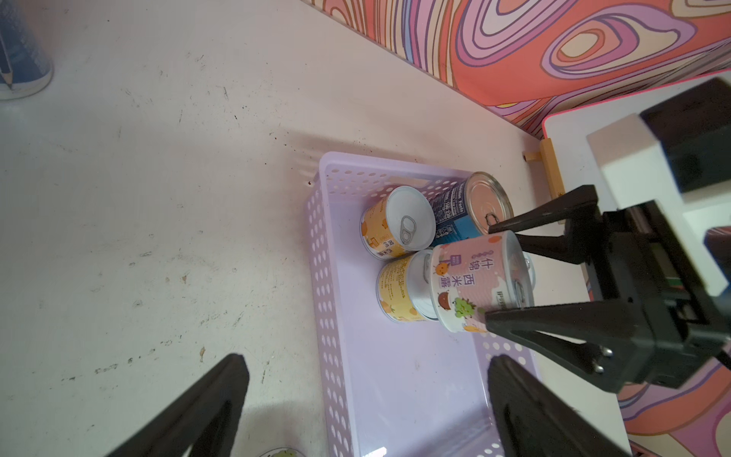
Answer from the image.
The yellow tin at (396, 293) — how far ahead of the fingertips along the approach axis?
Approx. 161 mm.

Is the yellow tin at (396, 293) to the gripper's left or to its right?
Right.

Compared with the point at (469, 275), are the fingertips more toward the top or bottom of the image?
Bottom.

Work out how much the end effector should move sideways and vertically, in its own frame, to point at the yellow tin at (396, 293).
Right: 34 mm, then down: 106 mm.

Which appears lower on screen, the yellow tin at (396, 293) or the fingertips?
The fingertips.

